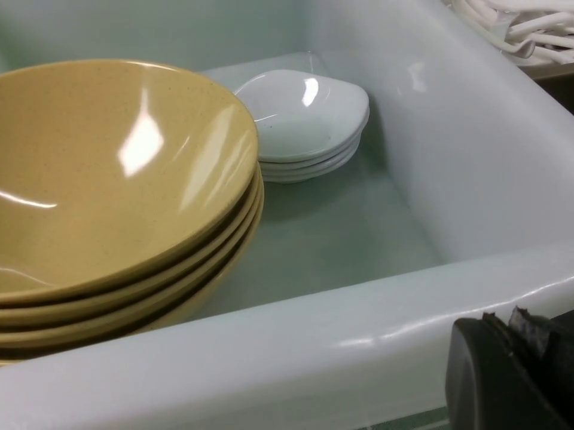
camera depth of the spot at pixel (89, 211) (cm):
39
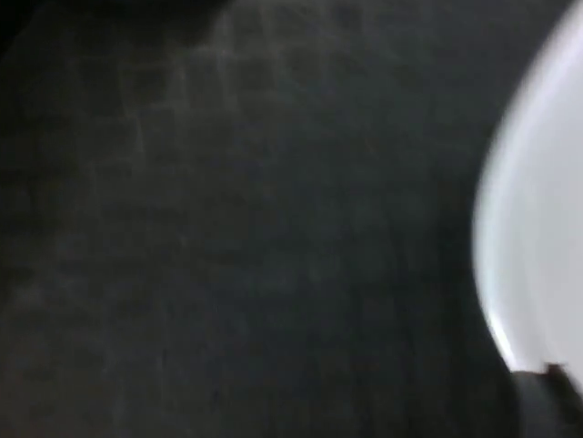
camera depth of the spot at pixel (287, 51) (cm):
18
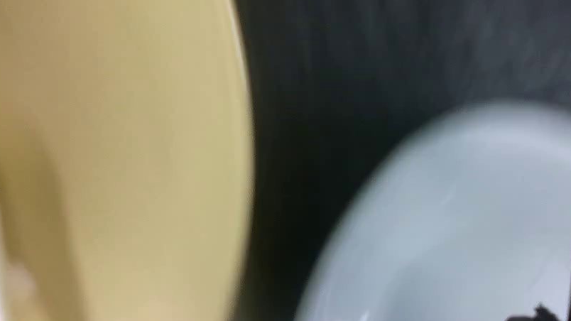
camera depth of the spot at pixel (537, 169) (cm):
19
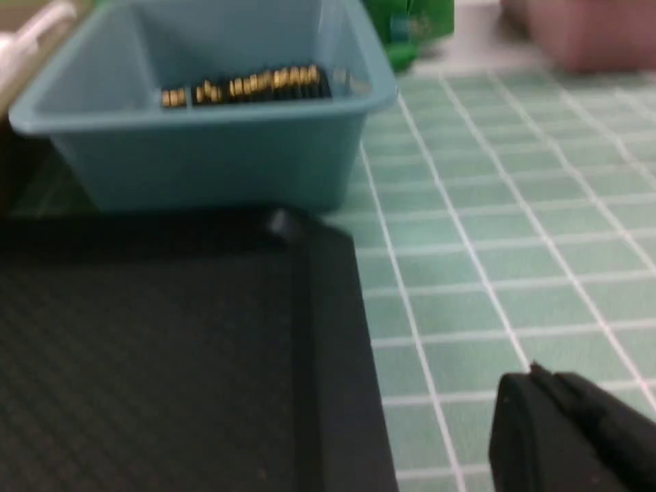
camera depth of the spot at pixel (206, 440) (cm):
27
